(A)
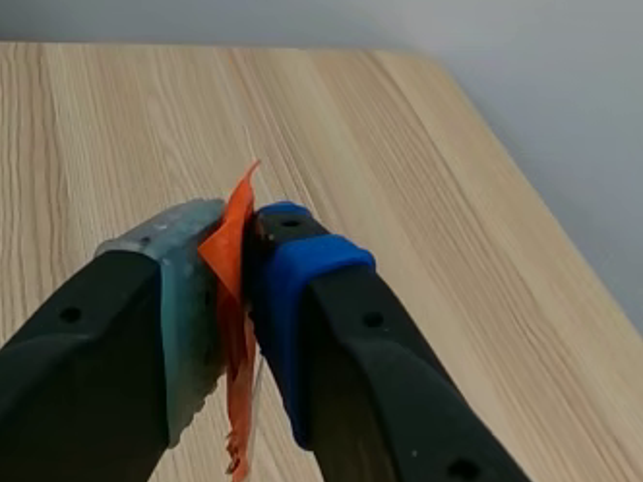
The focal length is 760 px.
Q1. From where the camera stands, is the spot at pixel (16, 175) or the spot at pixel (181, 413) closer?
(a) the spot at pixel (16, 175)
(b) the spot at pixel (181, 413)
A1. b

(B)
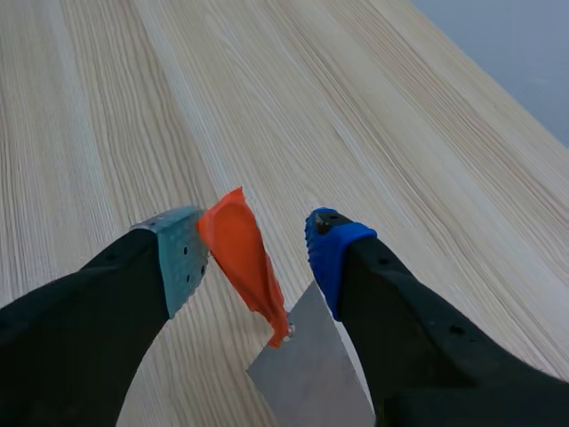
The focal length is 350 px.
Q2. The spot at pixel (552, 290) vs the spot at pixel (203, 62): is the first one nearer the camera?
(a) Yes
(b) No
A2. a

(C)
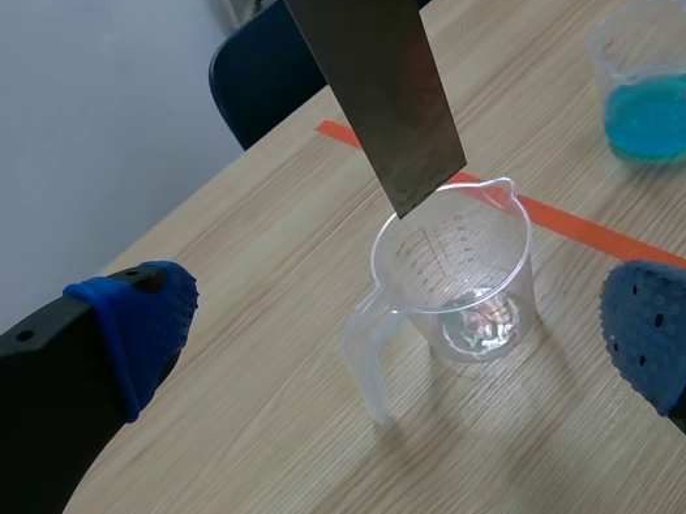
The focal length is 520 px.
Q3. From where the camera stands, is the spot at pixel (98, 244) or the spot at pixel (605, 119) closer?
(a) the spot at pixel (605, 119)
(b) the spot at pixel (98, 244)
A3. a

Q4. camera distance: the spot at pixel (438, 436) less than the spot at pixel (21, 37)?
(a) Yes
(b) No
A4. a

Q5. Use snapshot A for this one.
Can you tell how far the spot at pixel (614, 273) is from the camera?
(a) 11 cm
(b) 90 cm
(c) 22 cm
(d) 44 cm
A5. b

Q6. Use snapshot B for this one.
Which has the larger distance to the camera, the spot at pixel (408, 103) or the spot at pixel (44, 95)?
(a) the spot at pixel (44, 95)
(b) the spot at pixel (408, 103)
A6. b

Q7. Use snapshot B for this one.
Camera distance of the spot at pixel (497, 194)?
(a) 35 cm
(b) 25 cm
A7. a

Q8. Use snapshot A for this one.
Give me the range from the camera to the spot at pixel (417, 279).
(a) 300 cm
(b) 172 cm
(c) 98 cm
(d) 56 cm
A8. d

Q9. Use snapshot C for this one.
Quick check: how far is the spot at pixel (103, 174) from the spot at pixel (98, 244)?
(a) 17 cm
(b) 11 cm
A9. a

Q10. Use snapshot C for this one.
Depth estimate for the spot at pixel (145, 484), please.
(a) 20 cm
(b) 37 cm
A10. b

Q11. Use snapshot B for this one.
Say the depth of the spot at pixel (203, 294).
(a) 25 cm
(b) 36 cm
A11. a

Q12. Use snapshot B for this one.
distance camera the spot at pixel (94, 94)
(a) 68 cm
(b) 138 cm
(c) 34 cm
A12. c

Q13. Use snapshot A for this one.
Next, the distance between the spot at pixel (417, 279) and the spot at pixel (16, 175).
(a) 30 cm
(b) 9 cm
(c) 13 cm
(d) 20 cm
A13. a

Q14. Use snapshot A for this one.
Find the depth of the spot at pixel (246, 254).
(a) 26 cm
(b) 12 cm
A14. b

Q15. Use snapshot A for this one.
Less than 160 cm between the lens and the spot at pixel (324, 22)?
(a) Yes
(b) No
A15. a

